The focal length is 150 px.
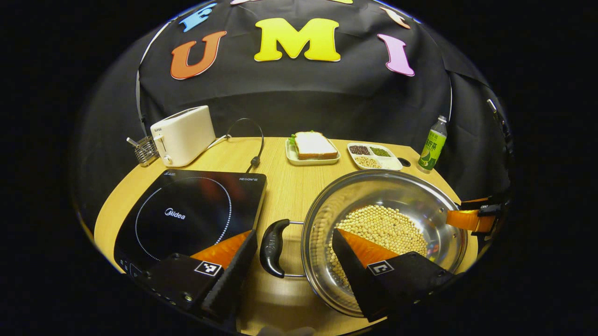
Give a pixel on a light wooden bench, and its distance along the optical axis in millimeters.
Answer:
(285, 187), 300 millimeters

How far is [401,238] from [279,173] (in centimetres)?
29.3

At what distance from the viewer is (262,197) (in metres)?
0.229

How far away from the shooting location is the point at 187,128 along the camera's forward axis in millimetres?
319

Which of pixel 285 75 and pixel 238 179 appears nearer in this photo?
pixel 238 179

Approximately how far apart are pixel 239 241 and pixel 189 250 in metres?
0.085

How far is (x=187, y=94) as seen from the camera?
43.5cm

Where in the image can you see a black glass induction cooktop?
[191,215]

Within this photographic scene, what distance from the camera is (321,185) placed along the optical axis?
304 millimetres

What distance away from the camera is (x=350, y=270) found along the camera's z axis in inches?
3.40

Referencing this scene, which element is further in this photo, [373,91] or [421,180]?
[373,91]

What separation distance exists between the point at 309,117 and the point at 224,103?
35.8cm

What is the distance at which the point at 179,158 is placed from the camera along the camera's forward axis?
321mm

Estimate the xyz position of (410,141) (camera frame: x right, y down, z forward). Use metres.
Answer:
(0.578, -0.172, 0.595)

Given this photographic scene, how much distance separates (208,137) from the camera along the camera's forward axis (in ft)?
1.441

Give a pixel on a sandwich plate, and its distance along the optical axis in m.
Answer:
(312, 148), 0.368 m

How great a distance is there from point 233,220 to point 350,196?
17.8cm

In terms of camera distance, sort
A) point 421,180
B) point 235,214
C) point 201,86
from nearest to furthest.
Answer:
point 235,214
point 421,180
point 201,86

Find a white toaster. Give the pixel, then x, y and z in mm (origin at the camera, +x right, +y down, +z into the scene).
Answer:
(183,135), at (-313, -108, 307)

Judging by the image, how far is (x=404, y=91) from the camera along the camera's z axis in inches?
17.43

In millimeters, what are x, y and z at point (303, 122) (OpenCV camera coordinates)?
(23, -216, 569)
